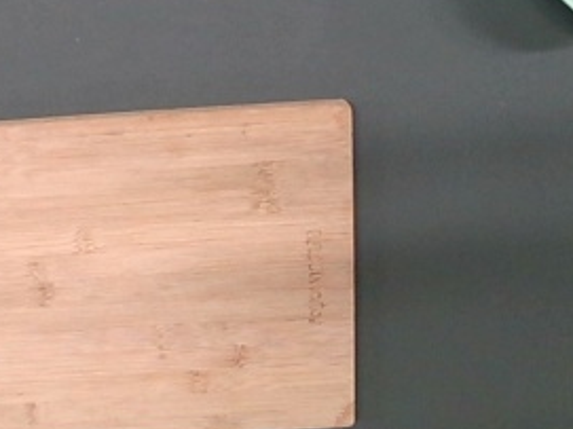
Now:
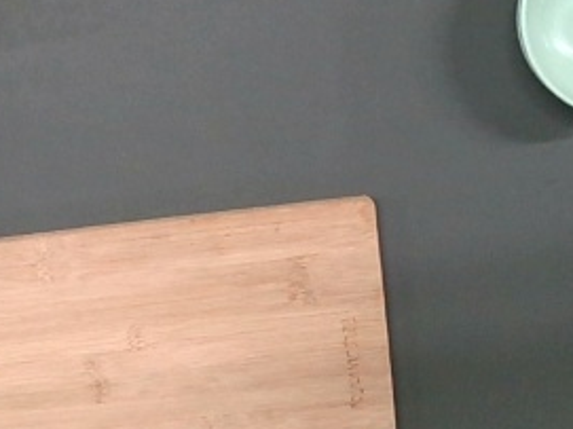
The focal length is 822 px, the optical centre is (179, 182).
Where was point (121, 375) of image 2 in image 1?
[67, 278]
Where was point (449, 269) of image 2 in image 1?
[425, 183]
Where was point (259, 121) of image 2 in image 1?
[230, 10]
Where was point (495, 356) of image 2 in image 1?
[464, 275]
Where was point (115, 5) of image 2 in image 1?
out of view
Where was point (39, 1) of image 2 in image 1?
out of view
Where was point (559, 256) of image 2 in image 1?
[542, 175]
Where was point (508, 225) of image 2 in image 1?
[492, 139]
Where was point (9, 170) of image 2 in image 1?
out of view
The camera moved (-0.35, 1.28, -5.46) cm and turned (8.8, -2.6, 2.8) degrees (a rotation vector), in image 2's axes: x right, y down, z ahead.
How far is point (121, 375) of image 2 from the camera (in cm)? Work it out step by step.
In image 1: (67, 278)
Lens distortion: small
With the camera's turn undone = (67, 278) rotated by (-8.8, 2.6, -2.8) degrees = (110, 413)
Parallax in y = 413 − 375 = 38 px
Pixels from centre = 413 − 182 = 231 px
Depth = (focal length × move down − pixels from centre × move ahead) ÷ parallax = (822 × 1.28 − 231 × (-5.46)) ÷ 38 = (1052.16 − (-1261.26)) ÷ 38 = 2313.42 ÷ 38 = 60.9 cm
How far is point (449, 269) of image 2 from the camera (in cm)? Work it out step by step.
In image 1: (425, 183)
Lens distortion: small
With the camera's turn undone = (425, 183) rotated by (-8.8, 2.6, -2.8) degrees = (472, 298)
Parallax in y = 298 − 269 = 29 px
Pixels from centre = 298 − 182 = 116 px
Depth = (focal length × move down − pixels from centre × move ahead) ÷ parallax = (822 × 1.28 − 116 × (-5.46)) ÷ 29 = (1052.16 − (-633.36)) ÷ 29 = 1685.52 ÷ 29 = 58.1 cm
